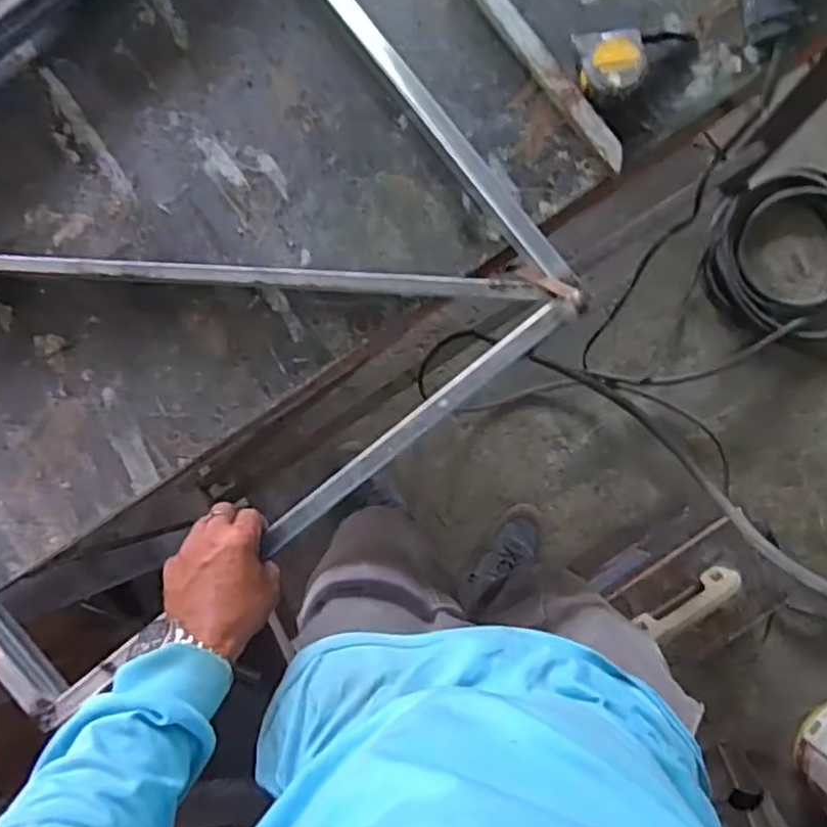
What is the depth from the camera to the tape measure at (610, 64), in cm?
64.3
